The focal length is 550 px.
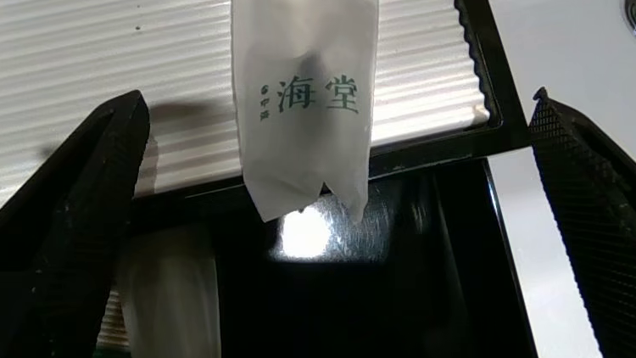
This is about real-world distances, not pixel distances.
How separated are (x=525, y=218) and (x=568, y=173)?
240mm

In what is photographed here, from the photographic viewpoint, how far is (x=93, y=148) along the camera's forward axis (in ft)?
0.319

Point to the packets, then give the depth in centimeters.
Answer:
(301, 23), 13.5 centimeters

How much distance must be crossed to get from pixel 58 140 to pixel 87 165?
2.01 inches

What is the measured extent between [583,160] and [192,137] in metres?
0.089

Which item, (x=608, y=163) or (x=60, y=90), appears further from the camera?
(x=60, y=90)

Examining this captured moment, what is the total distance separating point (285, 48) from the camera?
133 millimetres

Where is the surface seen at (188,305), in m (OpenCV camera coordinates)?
(-0.039, 0.038, 0.169)

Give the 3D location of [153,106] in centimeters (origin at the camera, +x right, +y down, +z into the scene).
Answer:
(-4.2, -1.9, 14.1)

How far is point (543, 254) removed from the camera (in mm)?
336

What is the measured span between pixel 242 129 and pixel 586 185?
0.243 ft

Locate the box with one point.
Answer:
[471, 31]

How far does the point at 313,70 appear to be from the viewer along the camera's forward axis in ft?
0.412

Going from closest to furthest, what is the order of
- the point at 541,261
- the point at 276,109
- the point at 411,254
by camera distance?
1. the point at 276,109
2. the point at 411,254
3. the point at 541,261

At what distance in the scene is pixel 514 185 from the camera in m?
0.343

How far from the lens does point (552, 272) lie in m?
0.334

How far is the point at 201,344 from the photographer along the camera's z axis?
0.170m

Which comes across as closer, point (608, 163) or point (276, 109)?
point (608, 163)

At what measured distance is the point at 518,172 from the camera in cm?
34.4
